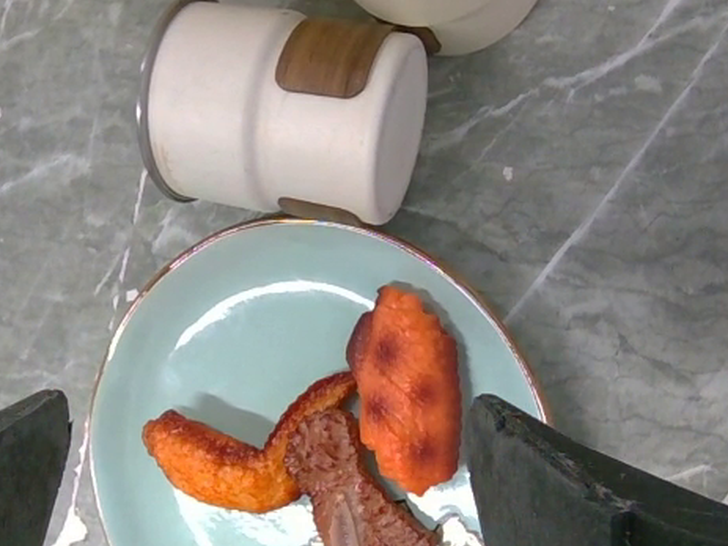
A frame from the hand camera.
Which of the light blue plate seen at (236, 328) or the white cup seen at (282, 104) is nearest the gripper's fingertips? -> The white cup
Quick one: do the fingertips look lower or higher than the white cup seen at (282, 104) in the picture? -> Lower
